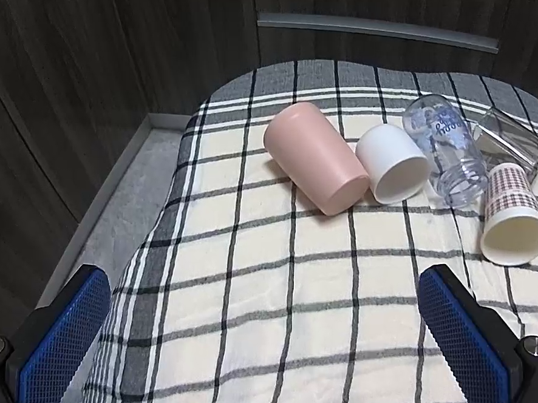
### If this photo were rotated 90 degrees counterclockwise, would the white cup at (397,167) end up nearer the bottom or top?
top

### Which way in the image would the pink cup at (303,142) need to slide to cover the white cup at (397,167), right or left?
right

